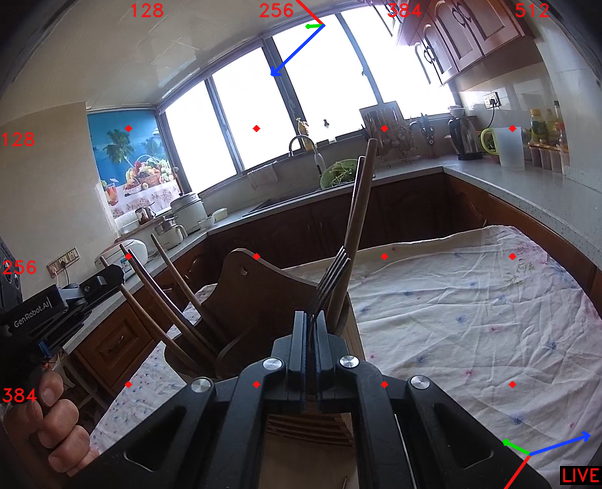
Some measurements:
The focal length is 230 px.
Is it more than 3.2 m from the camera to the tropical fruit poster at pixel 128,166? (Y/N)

N

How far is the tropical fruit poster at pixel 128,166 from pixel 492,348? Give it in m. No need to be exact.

2.4 m

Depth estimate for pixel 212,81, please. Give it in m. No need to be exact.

1.6 m

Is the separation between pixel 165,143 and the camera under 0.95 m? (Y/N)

N

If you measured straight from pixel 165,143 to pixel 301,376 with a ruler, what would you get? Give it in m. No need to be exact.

2.7 m

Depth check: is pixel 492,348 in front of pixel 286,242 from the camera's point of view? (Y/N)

Y

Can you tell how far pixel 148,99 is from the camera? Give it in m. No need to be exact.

1.5 m

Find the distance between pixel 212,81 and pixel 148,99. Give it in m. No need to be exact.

0.7 m

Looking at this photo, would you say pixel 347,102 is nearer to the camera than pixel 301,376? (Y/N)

N

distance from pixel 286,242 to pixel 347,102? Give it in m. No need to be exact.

1.2 m

